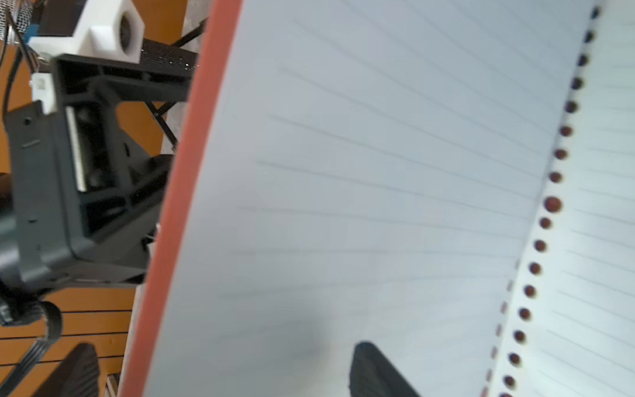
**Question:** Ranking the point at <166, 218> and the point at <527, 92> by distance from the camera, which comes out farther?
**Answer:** the point at <527, 92>

